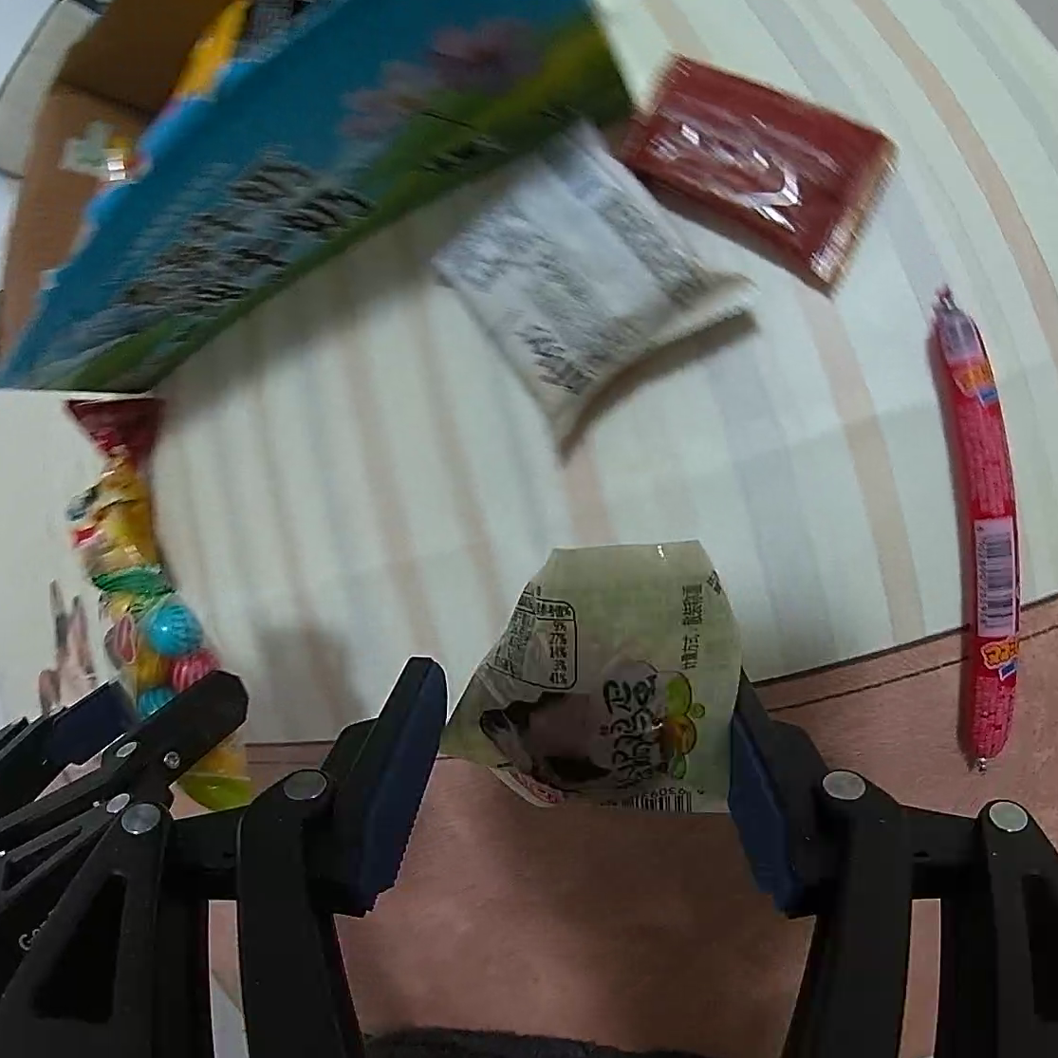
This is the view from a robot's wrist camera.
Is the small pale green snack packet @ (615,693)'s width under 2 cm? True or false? false
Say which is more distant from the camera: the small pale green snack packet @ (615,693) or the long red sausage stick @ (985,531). the long red sausage stick
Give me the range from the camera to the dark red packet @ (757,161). approximately 15.3 cm
